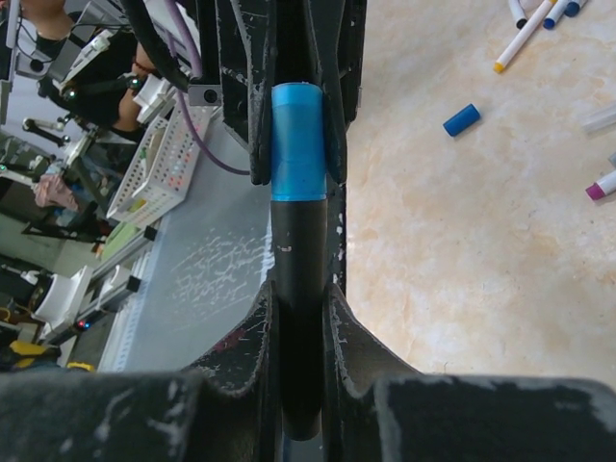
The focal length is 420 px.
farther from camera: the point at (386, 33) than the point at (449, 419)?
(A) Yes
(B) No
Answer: (A) Yes
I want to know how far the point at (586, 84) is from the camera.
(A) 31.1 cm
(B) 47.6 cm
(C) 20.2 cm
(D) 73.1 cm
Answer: (A) 31.1 cm
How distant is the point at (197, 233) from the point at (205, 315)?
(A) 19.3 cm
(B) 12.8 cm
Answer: (A) 19.3 cm
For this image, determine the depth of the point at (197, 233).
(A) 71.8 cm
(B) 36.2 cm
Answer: (A) 71.8 cm
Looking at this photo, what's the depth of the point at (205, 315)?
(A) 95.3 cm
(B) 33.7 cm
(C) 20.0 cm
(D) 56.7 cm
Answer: (D) 56.7 cm
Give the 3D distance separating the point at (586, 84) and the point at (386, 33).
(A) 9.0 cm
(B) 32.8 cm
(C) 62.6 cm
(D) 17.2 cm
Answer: (B) 32.8 cm
